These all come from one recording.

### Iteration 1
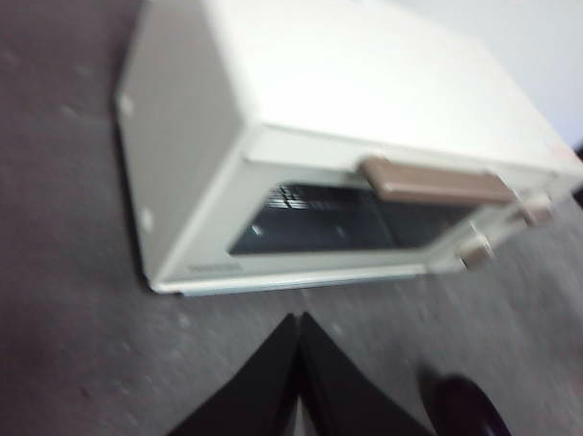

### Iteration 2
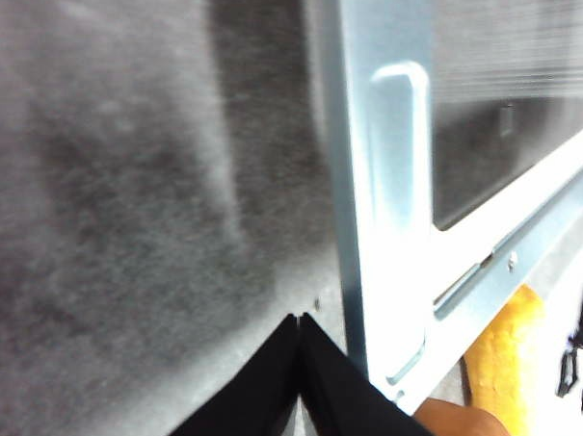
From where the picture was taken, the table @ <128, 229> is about 0.096 m away.
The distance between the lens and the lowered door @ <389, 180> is 0.091 m.
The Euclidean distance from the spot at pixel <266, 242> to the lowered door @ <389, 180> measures 0.047 m.
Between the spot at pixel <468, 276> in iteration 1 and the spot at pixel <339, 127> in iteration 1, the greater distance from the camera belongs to the spot at pixel <468, 276> in iteration 1.
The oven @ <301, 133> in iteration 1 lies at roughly 0.224 m from the camera.
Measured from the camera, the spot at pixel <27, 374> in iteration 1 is 0.279 m away.
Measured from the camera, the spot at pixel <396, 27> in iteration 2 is 0.084 m away.
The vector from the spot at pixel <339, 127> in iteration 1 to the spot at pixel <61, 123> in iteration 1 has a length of 0.300 m.
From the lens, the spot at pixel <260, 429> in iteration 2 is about 0.073 m away.
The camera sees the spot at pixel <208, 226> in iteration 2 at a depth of 0.111 m.
